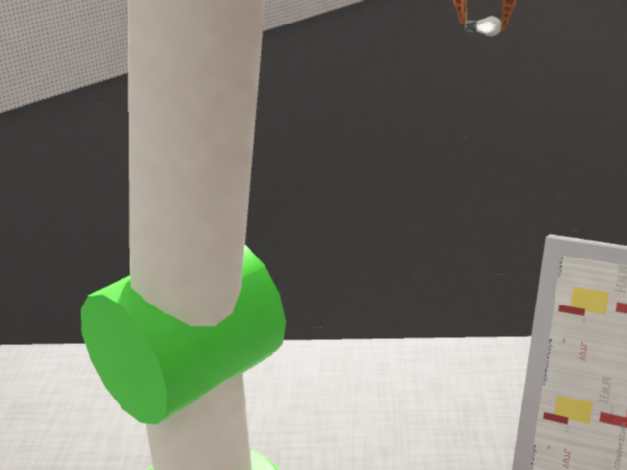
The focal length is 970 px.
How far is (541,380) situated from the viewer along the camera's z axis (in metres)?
0.50

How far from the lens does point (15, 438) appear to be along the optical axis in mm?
681

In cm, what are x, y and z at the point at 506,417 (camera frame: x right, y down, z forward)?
(13.5, 12.7, 67.6)

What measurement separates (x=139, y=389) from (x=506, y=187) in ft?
6.87

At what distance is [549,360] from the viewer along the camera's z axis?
49.5 cm

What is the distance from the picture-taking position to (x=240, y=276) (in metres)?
0.49

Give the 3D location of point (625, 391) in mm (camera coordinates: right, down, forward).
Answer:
(154, 77, 481)

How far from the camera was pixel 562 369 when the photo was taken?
492 mm

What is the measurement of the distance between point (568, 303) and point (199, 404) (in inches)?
7.76

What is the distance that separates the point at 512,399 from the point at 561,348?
21.2cm

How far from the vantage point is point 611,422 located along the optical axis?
48.4 centimetres

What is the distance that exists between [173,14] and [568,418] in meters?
0.28

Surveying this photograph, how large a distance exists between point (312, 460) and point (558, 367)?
21.5 centimetres

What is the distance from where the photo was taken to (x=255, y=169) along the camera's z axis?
267.0 cm

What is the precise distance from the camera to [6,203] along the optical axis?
100.73 inches

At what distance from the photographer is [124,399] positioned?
0.51 meters

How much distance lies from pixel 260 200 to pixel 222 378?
200.5 centimetres

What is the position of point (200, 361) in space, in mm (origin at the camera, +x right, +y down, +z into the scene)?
(-56, 63, 481)
